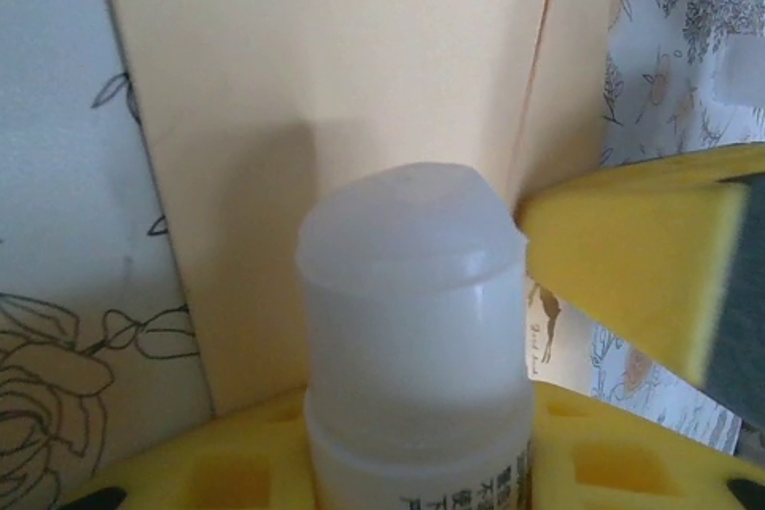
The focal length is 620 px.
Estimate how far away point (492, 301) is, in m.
0.056
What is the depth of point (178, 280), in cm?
7.1
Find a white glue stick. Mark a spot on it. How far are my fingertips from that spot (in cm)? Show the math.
Where the fingertips would meet: at (425, 415), depth ≈ 9.4 cm
White glue stick: at (411, 332), depth ≈ 5.3 cm
Ahead = object depth - fingertip depth = 5.3 - 9.4 = -4.1 cm
Right of the fingertips ≈ -0.2 cm
Down from the fingertips ≈ -2.2 cm
Straight-line distance = sqrt(ahead^2 + right^2 + down^2) = sqrt((-4.1)^2 + (-0.2)^2 + (-2.2)^2) = 4.7 cm
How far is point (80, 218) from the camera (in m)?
0.061
